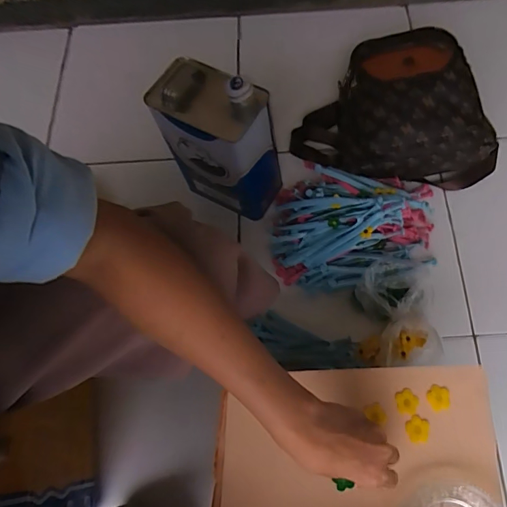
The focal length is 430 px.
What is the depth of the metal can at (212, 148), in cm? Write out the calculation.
Opposite edges: (143, 100), (280, 167)
True size: about 26.3 cm
Size in pixels = sqrt((280 - 143)^2 + (167 - 100)^2) = 153 px
Depth = focal length * true size / size in pixels = 430 * 26.3 / 153 = 73.9 cm
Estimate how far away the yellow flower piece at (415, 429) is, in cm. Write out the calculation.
Opposite edges: (417, 414), (417, 443)
True size: about 3.0 cm
Size in pixels = 443 - 414 = 29 px
Depth = focal length * true size / size in pixels = 430 * 3.0 / 29 = 44.5 cm
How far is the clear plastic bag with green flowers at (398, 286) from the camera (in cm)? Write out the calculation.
Opposite edges: (354, 293), (427, 294)
True size: about 12.0 cm
Size in pixels = sqrt((427 - 354)^2 + (294 - 293)^2) = 73 px
Depth = focal length * true size / size in pixels = 430 * 12.0 / 73 = 70.7 cm
